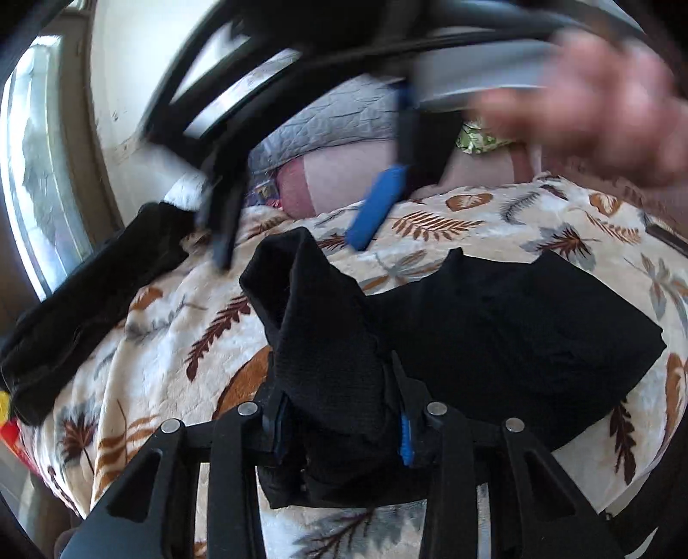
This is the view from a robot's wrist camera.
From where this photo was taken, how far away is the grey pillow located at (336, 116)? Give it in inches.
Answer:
About 23.5 inches.
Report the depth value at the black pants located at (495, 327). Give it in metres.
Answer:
About 0.174 metres.
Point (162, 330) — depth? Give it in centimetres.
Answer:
About 29.5 centimetres.
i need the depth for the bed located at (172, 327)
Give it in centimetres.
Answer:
About 27.6 centimetres.
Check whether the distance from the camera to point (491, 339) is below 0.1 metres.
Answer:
No.
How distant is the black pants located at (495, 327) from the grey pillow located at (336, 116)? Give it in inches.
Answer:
About 25.9 inches.
